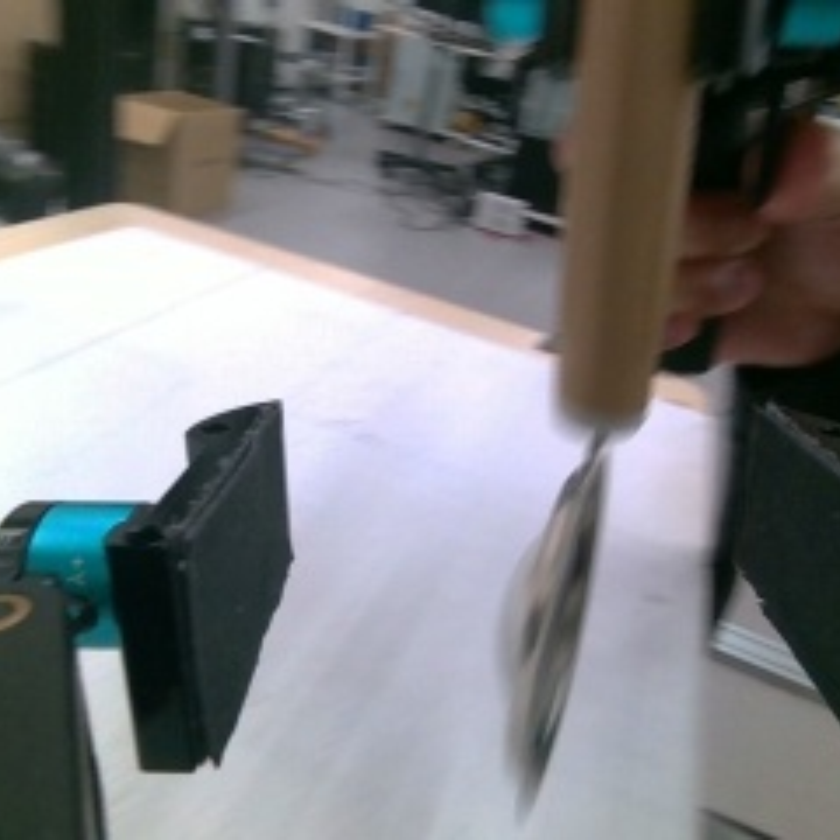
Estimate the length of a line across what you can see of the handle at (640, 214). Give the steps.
Actual span ≈ 2.2 cm
Edge pixels: (569, 209), (681, 218)
Span in the image = √((681 − 569)² + (218 − 209)²) = 112 px
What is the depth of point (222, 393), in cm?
43.4
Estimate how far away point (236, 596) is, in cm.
8.4
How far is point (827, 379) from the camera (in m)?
0.249
